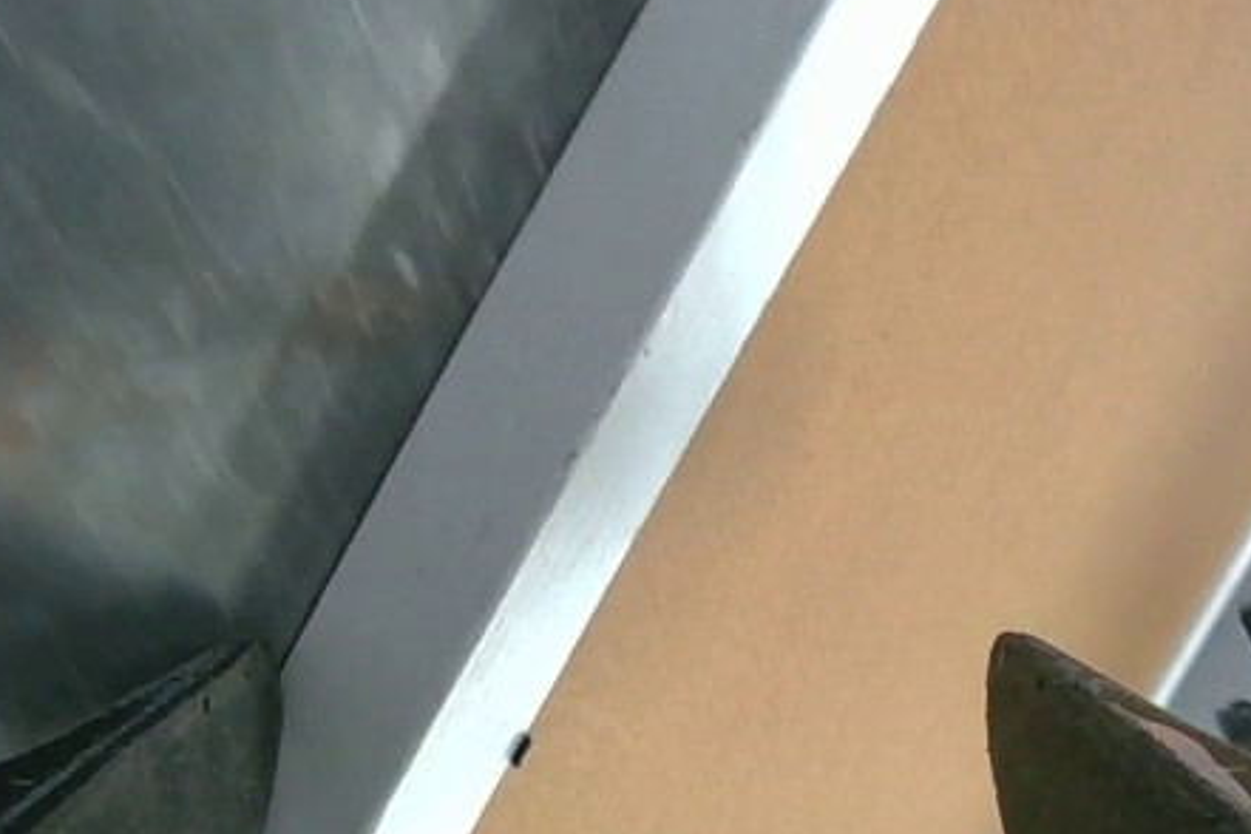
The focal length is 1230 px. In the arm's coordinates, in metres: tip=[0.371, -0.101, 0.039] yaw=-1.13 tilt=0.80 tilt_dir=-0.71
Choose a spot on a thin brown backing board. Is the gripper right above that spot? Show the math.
Thin brown backing board: at (1085, 287)
Spot straight below the gripper: (596, 636)
Offset right in the picture ≈ 0.146 m
Offset up in the picture ≈ -0.004 m
Picture right, in the arm's axes = (cos(yaw), sin(yaw)) = (cos(-1.13), sin(-1.13)) = (0.427, -0.904)
Picture up, in the arm's axes = (-sin(yaw), cos(yaw)) = (0.904, 0.427)
Move = offset right × picture right + offset up × picture up = 0.146 × (0.427, -0.904) + (-0.004) × (0.904, 0.427) = (0.059, -0.134) m
Goal = tip + move = (0.371, -0.101) + (0.059, -0.134) = (0.430, -0.235) m
Distance to move = √(0.059² + (-0.134)²) = 0.146 m
Lined up (within 0.02 m)? 0.146 ≥ 0.02, so no
